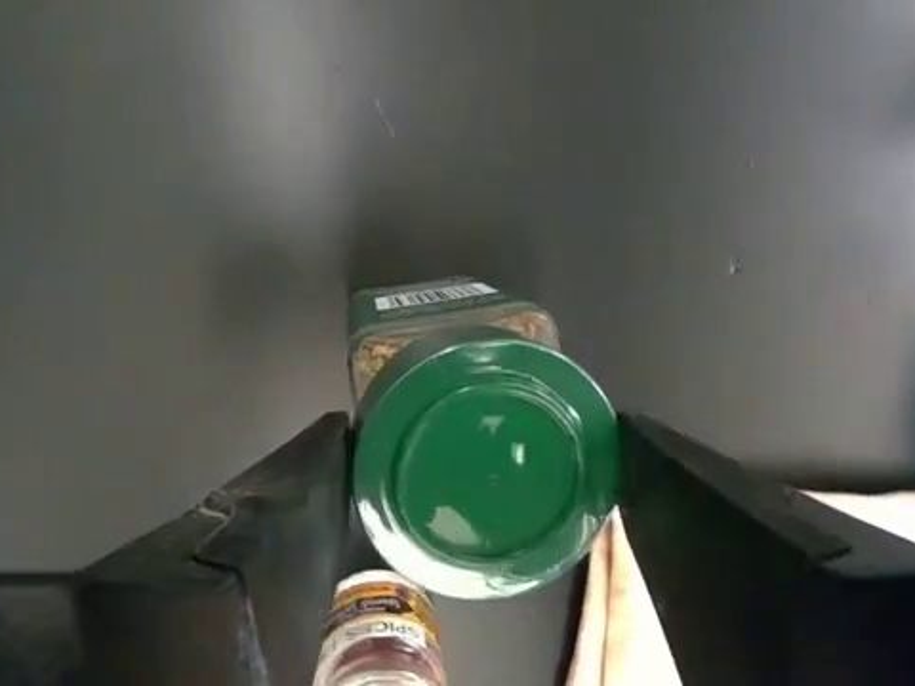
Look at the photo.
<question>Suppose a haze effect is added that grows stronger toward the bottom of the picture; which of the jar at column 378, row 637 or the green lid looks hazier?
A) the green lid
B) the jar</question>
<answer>B</answer>
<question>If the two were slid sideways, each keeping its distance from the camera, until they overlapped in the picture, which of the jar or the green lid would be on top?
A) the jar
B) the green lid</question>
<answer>B</answer>
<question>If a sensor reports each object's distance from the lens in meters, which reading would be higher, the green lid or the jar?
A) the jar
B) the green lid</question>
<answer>A</answer>
